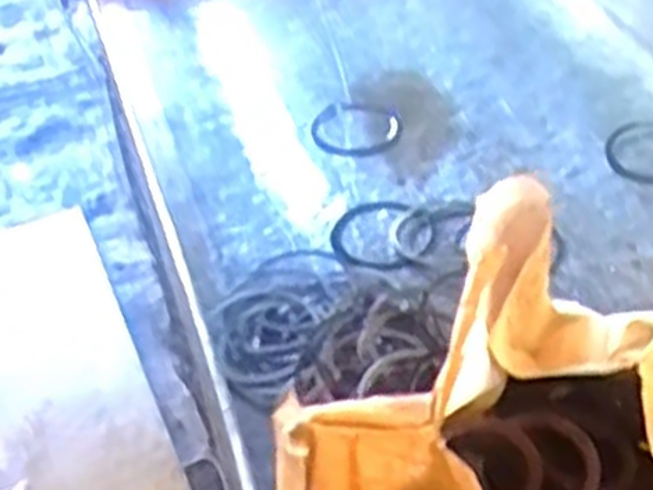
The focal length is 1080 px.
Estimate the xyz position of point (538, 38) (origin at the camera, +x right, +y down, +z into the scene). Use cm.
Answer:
(28.4, -27.8, 144.2)

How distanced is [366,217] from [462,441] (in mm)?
485

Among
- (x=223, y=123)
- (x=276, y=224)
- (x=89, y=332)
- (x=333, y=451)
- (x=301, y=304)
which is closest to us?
(x=333, y=451)

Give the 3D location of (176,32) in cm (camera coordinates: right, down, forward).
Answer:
(-19.1, -27.1, 139.9)

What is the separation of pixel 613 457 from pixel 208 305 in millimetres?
463

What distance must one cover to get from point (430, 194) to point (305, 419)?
635 mm

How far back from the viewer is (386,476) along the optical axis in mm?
620

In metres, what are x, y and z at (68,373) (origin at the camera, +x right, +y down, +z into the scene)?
(-0.379, 0.190, 1.609)

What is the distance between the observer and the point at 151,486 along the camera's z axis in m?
1.07

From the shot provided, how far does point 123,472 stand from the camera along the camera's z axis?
109.2 cm

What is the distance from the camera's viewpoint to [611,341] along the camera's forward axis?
2.273 feet

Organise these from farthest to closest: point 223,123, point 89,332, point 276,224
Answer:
point 89,332 > point 223,123 > point 276,224

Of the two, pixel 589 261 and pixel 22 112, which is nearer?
pixel 589 261

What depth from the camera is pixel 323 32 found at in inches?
57.79

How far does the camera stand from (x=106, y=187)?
1.46 metres

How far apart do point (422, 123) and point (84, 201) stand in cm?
46.4

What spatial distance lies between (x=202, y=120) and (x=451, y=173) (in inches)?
12.42

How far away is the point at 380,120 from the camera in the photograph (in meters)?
1.33

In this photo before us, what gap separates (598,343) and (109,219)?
854 mm

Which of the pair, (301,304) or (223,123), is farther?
(223,123)

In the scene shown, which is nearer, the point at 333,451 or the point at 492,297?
the point at 333,451

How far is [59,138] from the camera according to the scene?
154.5 cm

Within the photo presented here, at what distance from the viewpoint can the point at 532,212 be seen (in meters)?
0.75
